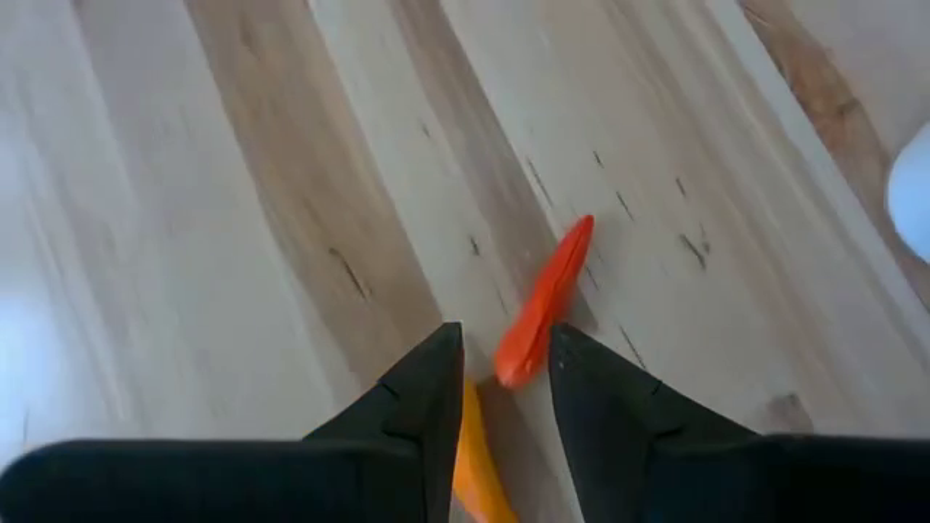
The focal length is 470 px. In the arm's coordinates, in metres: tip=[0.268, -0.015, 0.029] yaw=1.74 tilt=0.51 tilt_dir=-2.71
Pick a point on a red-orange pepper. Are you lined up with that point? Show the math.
Red-orange pepper: at (545, 298)
Spot straight below the gripper: (518, 344)
Error right in the picture ~ 0.008 m
Error up in the picture ~ 0.014 m
Picture right, in the arm's axes = (cos(yaw), sin(yaw)) = (cos(1.74), sin(1.74)) = (-0.168, 0.986)
Picture up, in the arm's axes = (-sin(yaw), cos(yaw)) = (-0.986, -0.168)
Move = error right * picture right + error up * picture up = 0.008 * (-0.168, 0.986) + 0.014 * (-0.986, -0.168) = (-0.015, 0.006) m
Goal = tip + move = (0.268, -0.015) + (-0.015, 0.006) = (0.253, -0.009) m
Length of the move = sqrt((-0.015)**2 + 0.006**2) = 0.016 m
Lined up (within 0.02 m)? 0.016 < 0.02, so yes
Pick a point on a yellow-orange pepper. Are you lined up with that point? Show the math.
Yellow-orange pepper: at (472, 458)
Spot straight below the gripper: (518, 344)
Error right in the picture ~ -0.014 m
Error up in the picture ~ -0.033 m
Picture right, in the arm's axes = (cos(yaw), sin(yaw)) = (cos(1.74), sin(1.74)) = (-0.168, 0.986)
Picture up, in the arm's axes = (-sin(yaw), cos(yaw)) = (-0.986, -0.168)
Move = error right * picture right + error up * picture up = -0.014 * (-0.168, 0.986) + (-0.033) * (-0.986, -0.168) = (0.035, -0.008) m
Goal = tip + move = (0.268, -0.015) + (0.035, -0.008) = (0.303, -0.023) m
Length of the move = sqrt(0.035**2 + (-0.008)**2) = 0.036 m
Lined up (within 0.02 m)? 0.036 >= 0.02, so no
